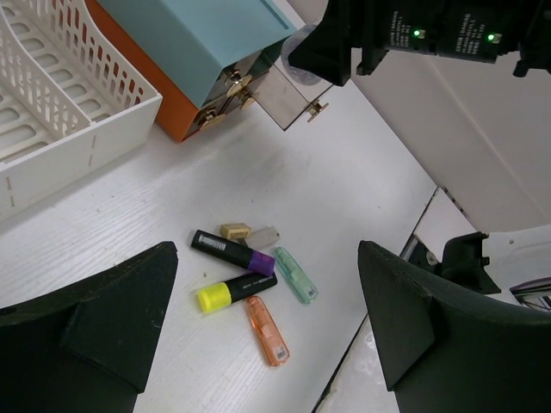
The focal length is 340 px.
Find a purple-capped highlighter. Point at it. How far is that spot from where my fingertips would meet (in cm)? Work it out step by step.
Where the fingertips would meet: pixel (264, 248), depth ≈ 14.9 cm
Purple-capped highlighter: pixel (247, 258), depth ≈ 41.0 cm
Forward = object depth - fingertip depth = 41.0 - 14.9 = 26.1 cm
Right of the fingertips ≈ -3.1 cm
Down from the fingertips ≈ 4.1 cm
Straight-line distance = √(forward² + right² + down²) = √(26.1² + (-3.1)² + 4.1²) = 26.6 cm
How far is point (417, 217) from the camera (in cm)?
68.2
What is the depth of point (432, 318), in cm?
7.7
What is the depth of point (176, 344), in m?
0.349
